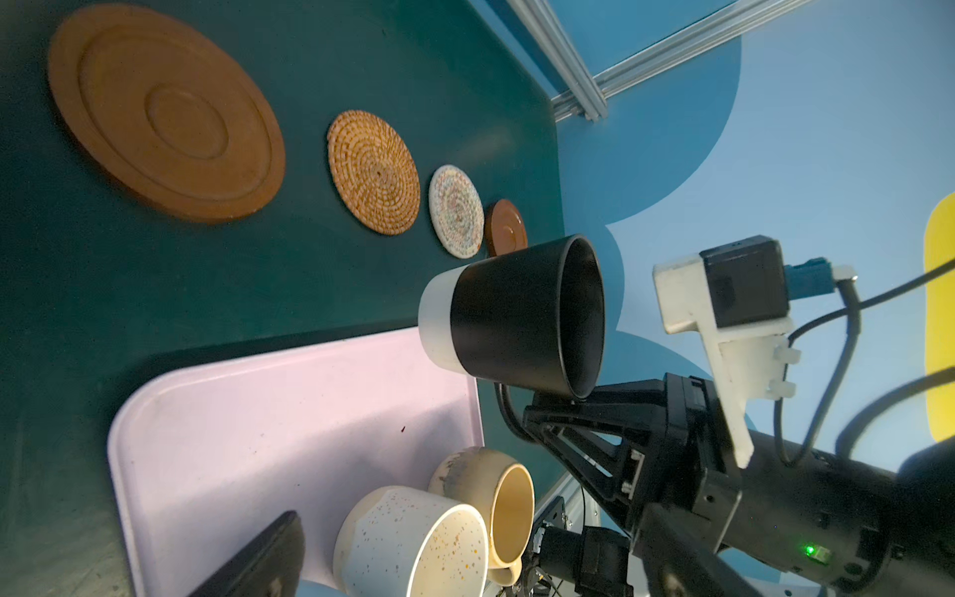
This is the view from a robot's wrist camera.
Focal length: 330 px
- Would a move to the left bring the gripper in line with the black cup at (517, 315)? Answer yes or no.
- no
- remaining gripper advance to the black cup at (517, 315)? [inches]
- Roughly 3.9 inches.
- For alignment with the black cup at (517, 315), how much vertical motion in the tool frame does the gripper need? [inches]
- Just 0.5 inches up.
